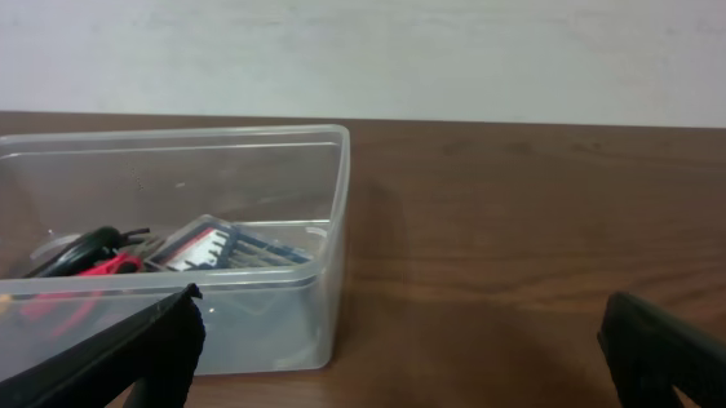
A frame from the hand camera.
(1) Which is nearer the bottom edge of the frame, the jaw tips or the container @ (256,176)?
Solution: The jaw tips.
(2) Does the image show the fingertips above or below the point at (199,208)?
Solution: Below.
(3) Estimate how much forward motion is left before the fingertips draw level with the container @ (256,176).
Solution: About 27.8 centimeters.
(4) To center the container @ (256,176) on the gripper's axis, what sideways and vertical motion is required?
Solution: Left by 13.3 centimeters and down by 9.1 centimeters.
